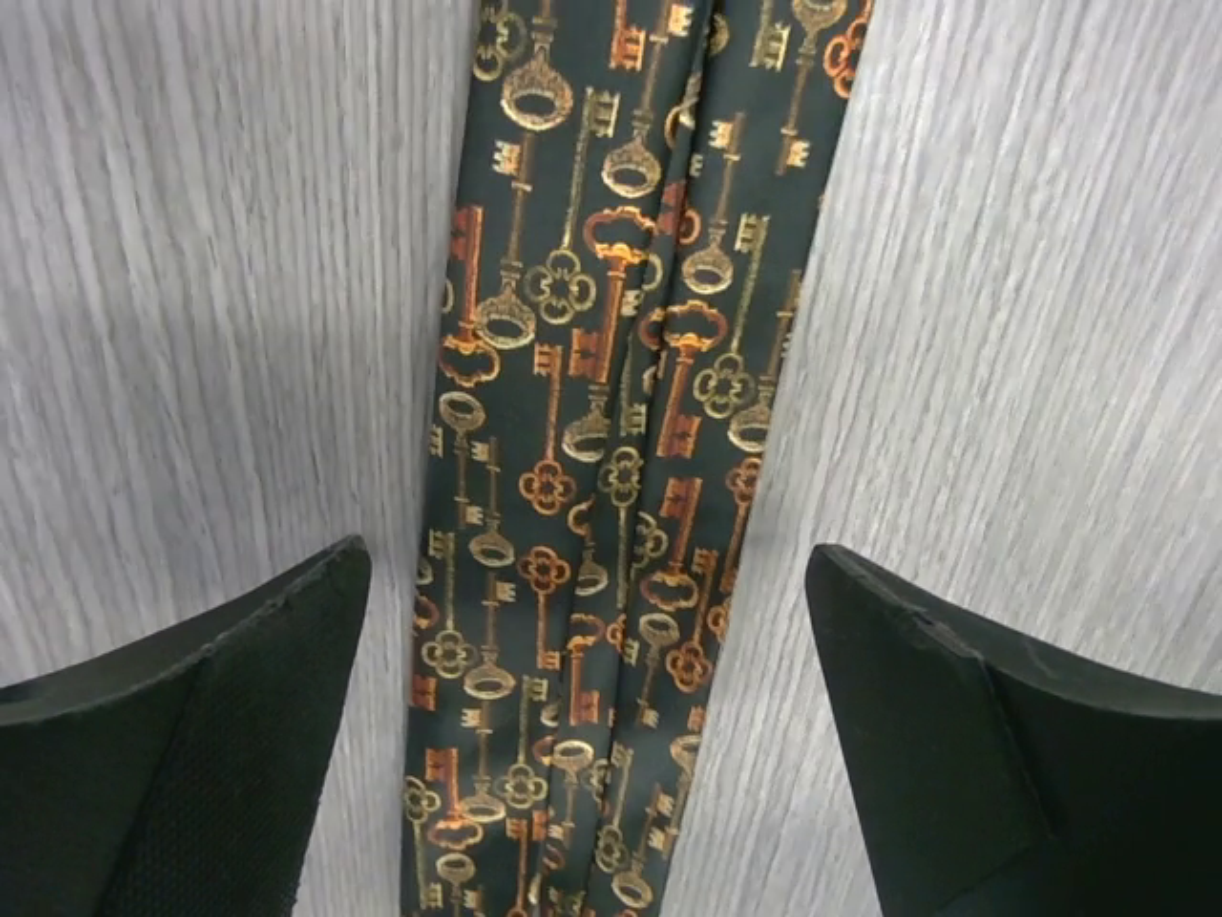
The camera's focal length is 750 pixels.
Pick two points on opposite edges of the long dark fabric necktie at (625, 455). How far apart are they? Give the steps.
Physical span ≈ 6.2 cm
Endpoints: (432, 431), (756, 472)
Span in pixels = √((756 - 432)² + (472 - 431)²) = 327 px
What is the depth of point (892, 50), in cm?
12.3
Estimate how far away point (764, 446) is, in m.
0.145
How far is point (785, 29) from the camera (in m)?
0.114
